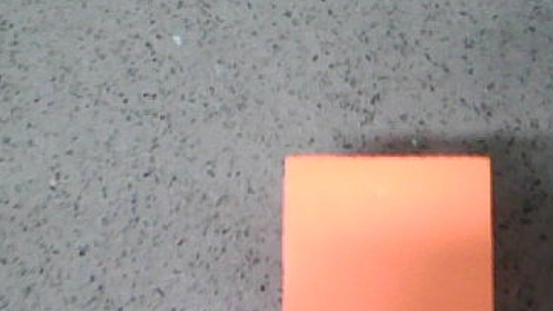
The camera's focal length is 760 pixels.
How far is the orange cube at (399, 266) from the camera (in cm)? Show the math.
Actual size ~ 5.9 cm
Edge pixels: (284, 266), (492, 266)
Apparent size = 492 - 284 = 208 px
Distance = focal length * actual size / apparent size = 760 * 5.9 / 208 = 21.6 cm
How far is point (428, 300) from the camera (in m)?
0.21
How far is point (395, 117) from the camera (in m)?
0.28
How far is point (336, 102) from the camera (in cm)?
28.4
